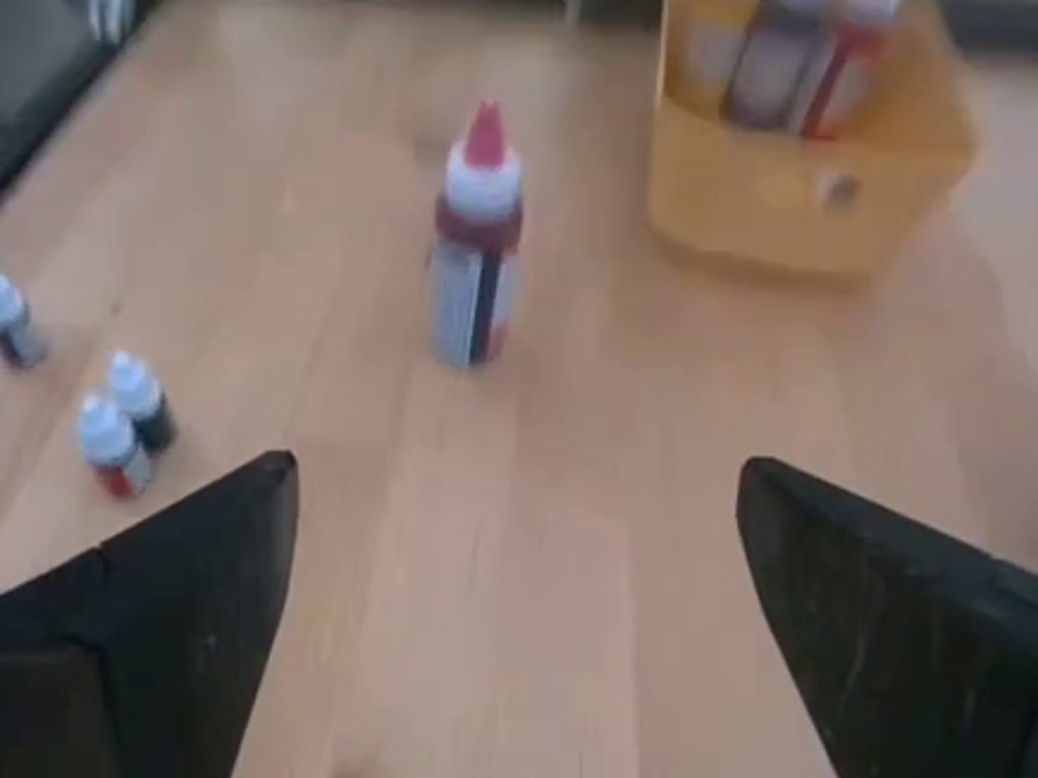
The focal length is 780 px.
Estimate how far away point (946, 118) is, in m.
0.37
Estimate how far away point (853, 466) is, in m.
0.31
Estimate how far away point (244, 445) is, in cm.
30.4
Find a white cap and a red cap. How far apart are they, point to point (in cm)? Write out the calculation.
White cap: at (130, 378), depth ≈ 27.4 cm
Red cap: at (485, 134), depth ≈ 28.2 cm
Offset across the image ≈ 15.4 cm
Depth offset = 28.2 − 27.4 = 0.8 cm
Straight-line distance = √(offset across the image² + depth offset²) = √(15.4² + 0.8²) = 15.4 cm
